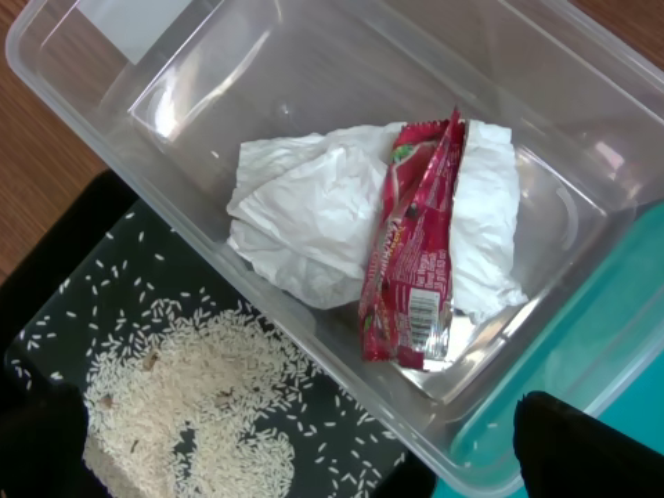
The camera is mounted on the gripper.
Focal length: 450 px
From this vantage point, how far off is the surface at column 291, row 168? Give it in m. Round it. Answer in JSON.
=> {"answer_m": 0.25}
Find the distance between the surface at column 547, row 107 and the camera. Give it in m. Round it. Answer in JSON.
=> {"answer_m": 0.27}
If I drew a straight line from the surface at column 508, row 107 to the surface at column 379, row 352, how long would it be? Give it in m. Round it. Answer in JSON.
=> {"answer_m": 0.18}
The surface at column 379, row 352 nearer to the lens than the surface at column 508, row 107? Answer in JSON.
=> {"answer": true}
Between the surface at column 205, row 325 and the surface at column 547, row 107, how far is it? Give it in m. Round it. Answer in JSON.
=> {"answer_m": 0.25}
Could you estimate how far the surface at column 378, row 148 is from the camera? Give it in m. Round it. Answer in JSON.
=> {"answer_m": 0.26}
dist the surface at column 423, row 412 to the surface at column 378, row 148? Give it in m. Round it. Answer in JSON.
=> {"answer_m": 0.16}
